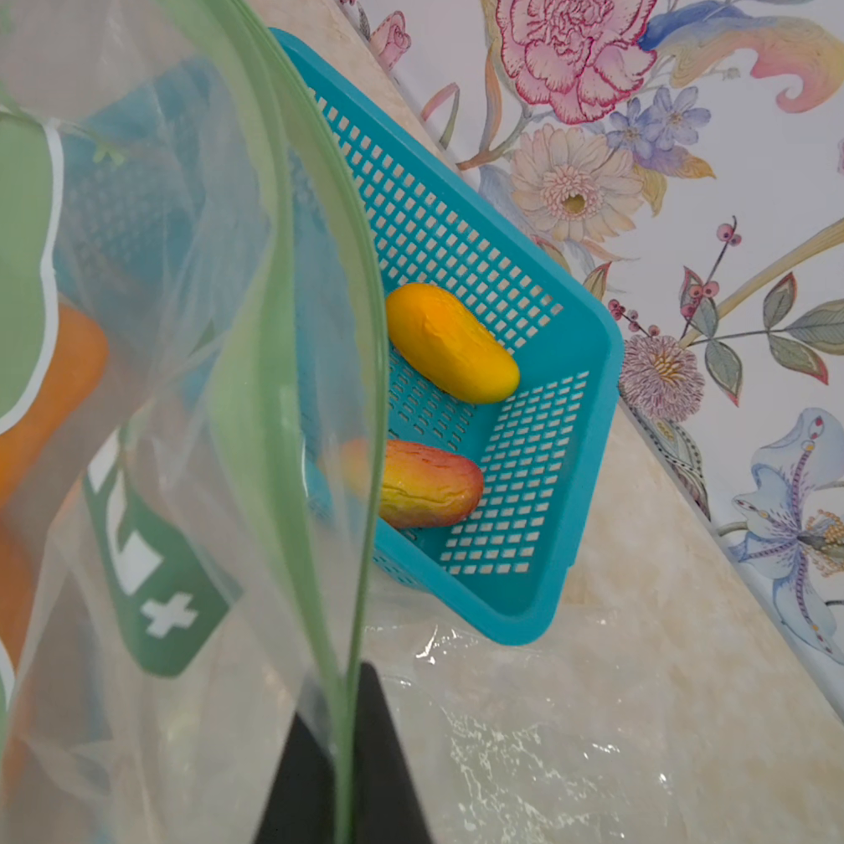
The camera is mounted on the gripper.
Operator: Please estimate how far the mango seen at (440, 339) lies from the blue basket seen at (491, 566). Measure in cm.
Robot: 15.9 cm
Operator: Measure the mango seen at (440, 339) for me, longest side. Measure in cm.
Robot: 11.2 cm
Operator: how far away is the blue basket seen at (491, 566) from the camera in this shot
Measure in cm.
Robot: 34.5 cm
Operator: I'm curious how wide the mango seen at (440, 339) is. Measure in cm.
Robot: 5.8 cm
